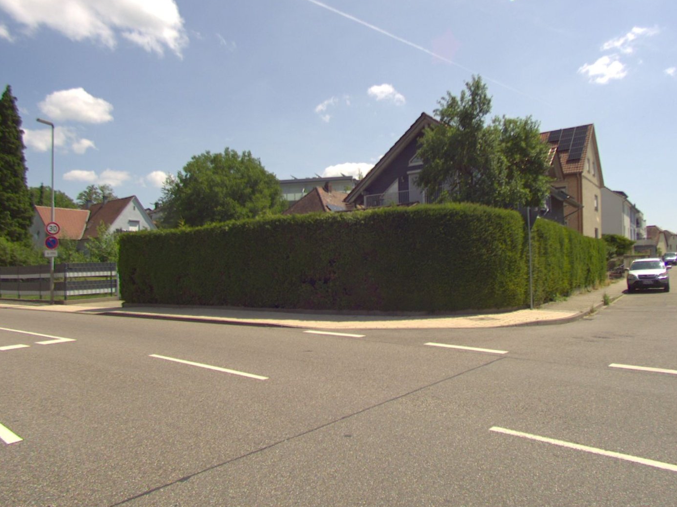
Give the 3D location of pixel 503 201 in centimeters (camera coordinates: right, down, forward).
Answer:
(572, -175, 1698)

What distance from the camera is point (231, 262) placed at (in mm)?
14968

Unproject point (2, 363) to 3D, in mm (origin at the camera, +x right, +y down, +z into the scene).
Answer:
(-5395, 1721, 7819)

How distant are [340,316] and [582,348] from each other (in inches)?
245

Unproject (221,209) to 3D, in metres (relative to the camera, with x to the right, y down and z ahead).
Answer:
(-13.93, -5.09, 58.27)

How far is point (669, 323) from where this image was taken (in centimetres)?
1218

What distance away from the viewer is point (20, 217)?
3572 centimetres

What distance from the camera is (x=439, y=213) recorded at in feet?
43.2

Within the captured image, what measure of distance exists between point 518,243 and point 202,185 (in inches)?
1944

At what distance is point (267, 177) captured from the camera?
6298cm

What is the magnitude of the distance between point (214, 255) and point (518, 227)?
9.42 m

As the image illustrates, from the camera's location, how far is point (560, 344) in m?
8.65

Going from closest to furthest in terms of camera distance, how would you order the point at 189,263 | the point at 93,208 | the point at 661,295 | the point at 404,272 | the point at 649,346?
the point at 649,346 → the point at 404,272 → the point at 189,263 → the point at 661,295 → the point at 93,208

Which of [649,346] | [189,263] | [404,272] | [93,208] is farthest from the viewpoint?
[93,208]

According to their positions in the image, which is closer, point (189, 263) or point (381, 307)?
point (381, 307)

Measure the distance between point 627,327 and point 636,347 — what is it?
3409 mm

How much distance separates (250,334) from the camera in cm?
1051

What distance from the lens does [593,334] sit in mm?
10103

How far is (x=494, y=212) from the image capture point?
1391 cm

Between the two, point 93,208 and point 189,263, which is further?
point 93,208

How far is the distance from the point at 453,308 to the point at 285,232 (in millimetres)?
5064

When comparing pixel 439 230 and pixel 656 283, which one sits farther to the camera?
pixel 656 283

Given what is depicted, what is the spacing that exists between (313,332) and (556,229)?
11885mm
